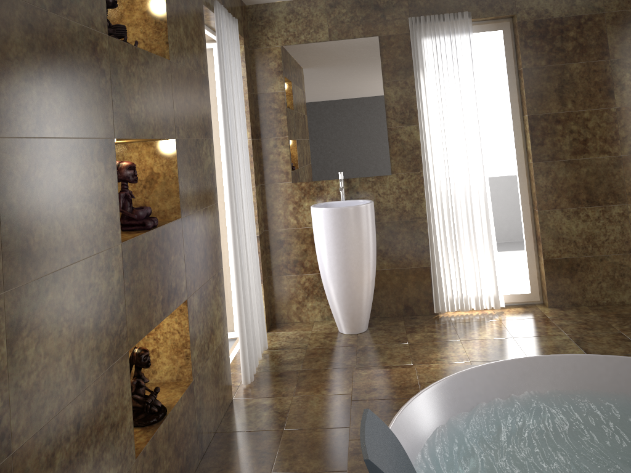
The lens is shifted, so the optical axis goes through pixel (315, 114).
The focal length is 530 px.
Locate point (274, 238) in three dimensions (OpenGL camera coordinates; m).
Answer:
(-0.32, -0.97, -4.13)

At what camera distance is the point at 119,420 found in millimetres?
1683

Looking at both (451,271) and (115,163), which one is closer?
(115,163)

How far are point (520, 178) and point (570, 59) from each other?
0.97 m

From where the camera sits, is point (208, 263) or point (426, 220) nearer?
point (208, 263)

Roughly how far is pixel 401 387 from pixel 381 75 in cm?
222

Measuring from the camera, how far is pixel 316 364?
3.28m

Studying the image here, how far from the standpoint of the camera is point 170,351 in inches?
92.9

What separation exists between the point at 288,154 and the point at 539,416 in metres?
2.40

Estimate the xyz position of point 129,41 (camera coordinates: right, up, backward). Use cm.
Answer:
(-85, 33, -245)

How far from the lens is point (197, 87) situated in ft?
9.16

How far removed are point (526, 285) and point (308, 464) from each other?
301 cm

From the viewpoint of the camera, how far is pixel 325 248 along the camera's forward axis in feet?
12.1

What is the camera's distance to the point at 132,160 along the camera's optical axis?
2418mm

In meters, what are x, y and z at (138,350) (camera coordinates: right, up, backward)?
(-0.68, -0.91, -2.05)

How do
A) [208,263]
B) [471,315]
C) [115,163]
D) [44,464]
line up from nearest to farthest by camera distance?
[44,464] → [115,163] → [208,263] → [471,315]

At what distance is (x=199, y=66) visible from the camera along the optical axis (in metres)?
2.86

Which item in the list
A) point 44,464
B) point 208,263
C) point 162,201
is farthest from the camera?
point 208,263

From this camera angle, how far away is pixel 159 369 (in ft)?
7.74

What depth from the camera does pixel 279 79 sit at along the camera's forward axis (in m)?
4.19

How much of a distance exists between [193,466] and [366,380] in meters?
0.91

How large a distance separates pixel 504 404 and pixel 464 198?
1695mm

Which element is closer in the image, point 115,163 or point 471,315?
point 115,163
